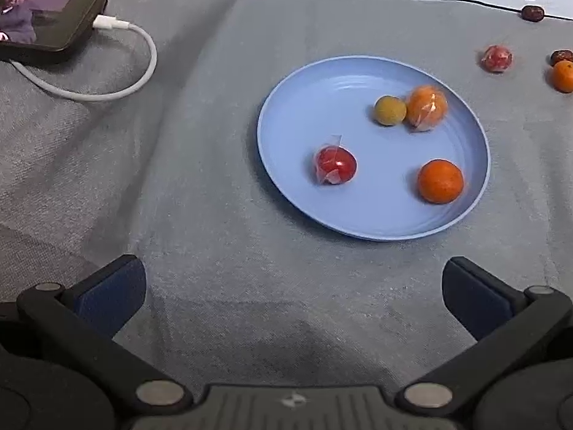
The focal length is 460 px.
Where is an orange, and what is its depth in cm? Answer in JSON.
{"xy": [440, 179], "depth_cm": 34.6}
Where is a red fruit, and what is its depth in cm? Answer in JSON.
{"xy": [335, 162], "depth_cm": 35.3}
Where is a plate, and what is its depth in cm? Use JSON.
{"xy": [325, 101], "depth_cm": 41.8}
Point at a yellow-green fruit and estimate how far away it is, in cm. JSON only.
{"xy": [389, 109], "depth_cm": 40.0}
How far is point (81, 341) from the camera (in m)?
0.071
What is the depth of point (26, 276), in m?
0.181
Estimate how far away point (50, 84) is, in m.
0.229
